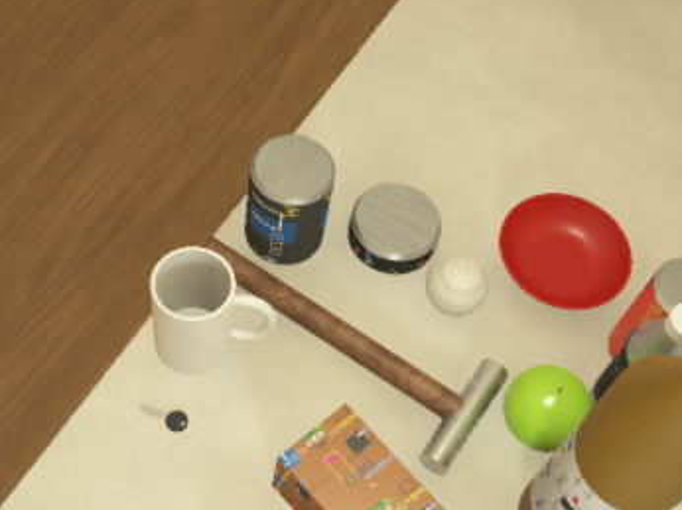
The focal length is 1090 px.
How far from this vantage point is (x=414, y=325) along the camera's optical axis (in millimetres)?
991

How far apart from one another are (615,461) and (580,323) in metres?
0.30

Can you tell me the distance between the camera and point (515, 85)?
1.15 metres

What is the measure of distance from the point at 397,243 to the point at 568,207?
183 mm

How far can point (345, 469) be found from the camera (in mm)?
841

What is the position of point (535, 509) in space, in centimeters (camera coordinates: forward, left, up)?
(86.5, -15.5, -20.3)

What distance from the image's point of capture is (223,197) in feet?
7.08

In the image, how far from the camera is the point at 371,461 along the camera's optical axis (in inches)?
33.34

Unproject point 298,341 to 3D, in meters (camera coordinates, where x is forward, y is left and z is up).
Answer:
(0.968, 0.038, -0.078)

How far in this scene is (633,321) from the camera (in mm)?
941

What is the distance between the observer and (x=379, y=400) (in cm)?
94.9

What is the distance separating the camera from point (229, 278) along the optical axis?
0.88 m

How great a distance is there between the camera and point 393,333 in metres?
0.98

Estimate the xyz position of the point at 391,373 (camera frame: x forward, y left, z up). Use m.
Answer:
(0.939, -0.044, -0.103)
